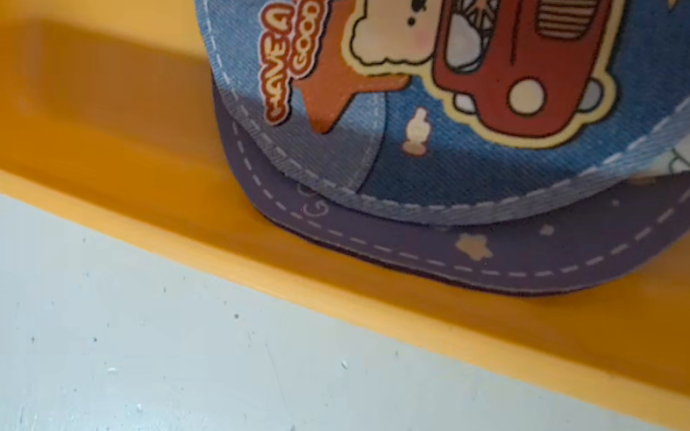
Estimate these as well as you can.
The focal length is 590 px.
Q1. I need the actual distance from the point at 302,215 to the yellow storage box at 22,65, not the on-screen one. Roughly is fine.
A1. The distance of the point at 302,215 from the yellow storage box at 22,65 is about 16 cm.

Q2. I wonder if the yellow storage box at 22,65 is further away from the camera than the point at 306,300.
A2. yes

Q3. Need depth of the point at 665,207 from the camera. Roughly is fine.
A3. Looking through the camera, the point at 665,207 is about 21 cm away.

Q4. Range to the point at 406,336? Roughly is fine.
A4. The estimated depth of the point at 406,336 from the camera is 16 cm.

Q5. is the point at 155,61 closer than 35 cm to the camera
A5. yes

Q6. How far is the point at 202,425 from me, looking through this camera? Roughly is fine.
A6. In this image, the depth of the point at 202,425 is roughly 24 cm.

Q7. What's the distance from my viewpoint to the point at 427,428? Roughly is fine.
A7. The camera is separated from the point at 427,428 by 23 cm.

